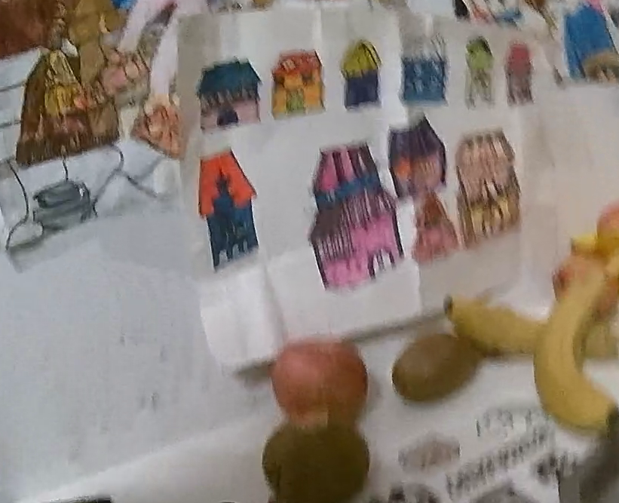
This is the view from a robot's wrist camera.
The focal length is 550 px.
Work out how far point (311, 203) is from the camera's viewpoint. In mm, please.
433 mm
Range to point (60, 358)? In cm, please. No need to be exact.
37 cm
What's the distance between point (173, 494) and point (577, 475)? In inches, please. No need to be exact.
10 in
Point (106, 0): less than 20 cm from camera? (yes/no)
No
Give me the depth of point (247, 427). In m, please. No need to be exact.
0.41 m
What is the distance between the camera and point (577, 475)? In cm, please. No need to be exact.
27 cm
